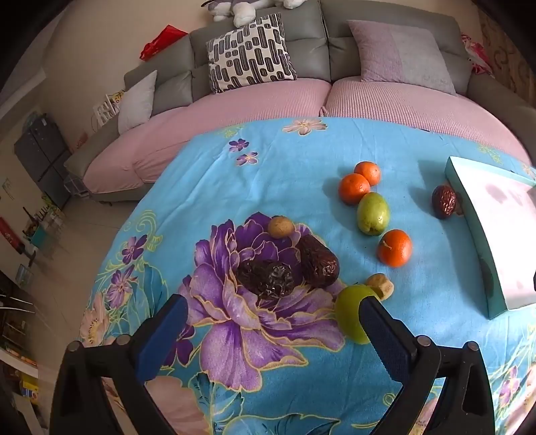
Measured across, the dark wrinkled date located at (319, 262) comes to 31 millimeters.
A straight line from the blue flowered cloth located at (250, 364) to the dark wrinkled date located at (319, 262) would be 109 millimeters long.
